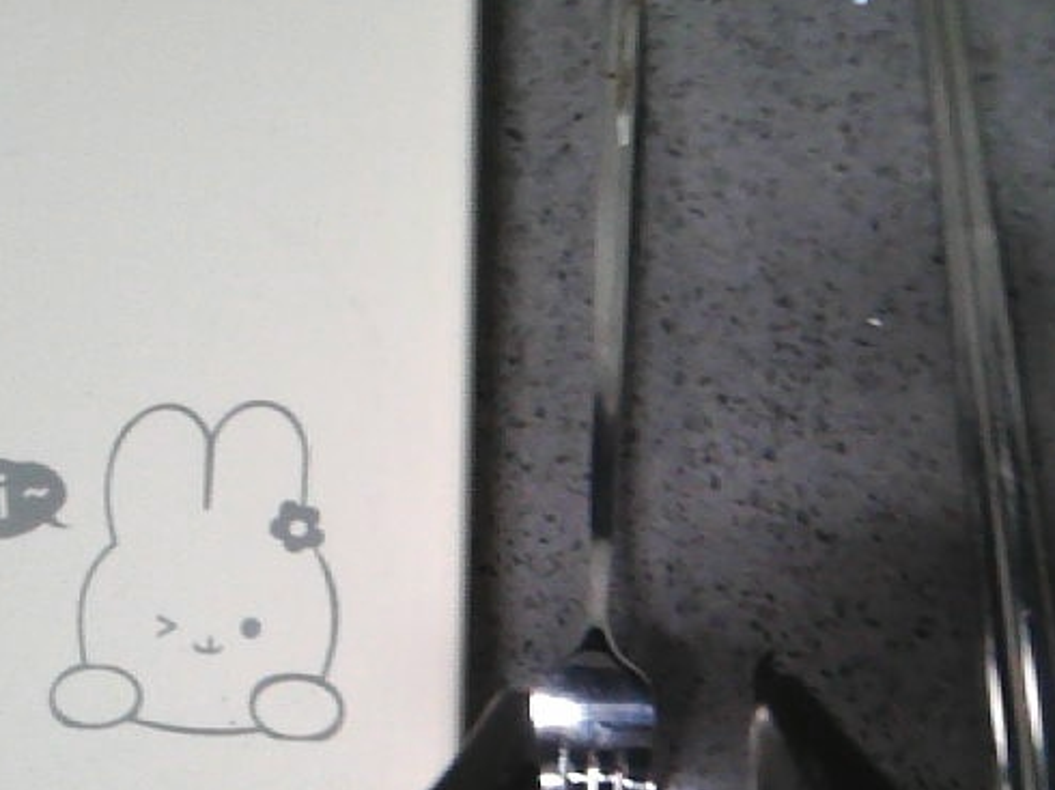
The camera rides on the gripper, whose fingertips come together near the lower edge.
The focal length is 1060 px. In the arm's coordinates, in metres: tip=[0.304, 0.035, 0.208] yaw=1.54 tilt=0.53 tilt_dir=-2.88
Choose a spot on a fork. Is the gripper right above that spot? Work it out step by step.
Fork: pixel (595, 717)
Spot straight below the gripper: (732, 700)
Offset right in the picture: about -0.026 m
Offset up in the picture: about -0.003 m
Picture right, in the arm's axes = (cos(yaw), sin(yaw)) = (cos(1.54), sin(1.54)) = (0.031, 1.000)
Picture up, in the arm's axes = (-sin(yaw), cos(yaw)) = (-1.000, 0.031)
Move = offset right * picture right + offset up * picture up = -0.026 * (0.031, 1.000) + (-0.003) * (-1.000, 0.031) = (0.002, -0.026) m
Goal = tip + move = (0.304, 0.035) + (0.002, -0.026) = (0.306, 0.009) m
Distance to move = sqrt(0.002^2 + (-0.026)^2) = 0.026 m
Lined up (within 0.02 m)? 0.026 >= 0.02, so no
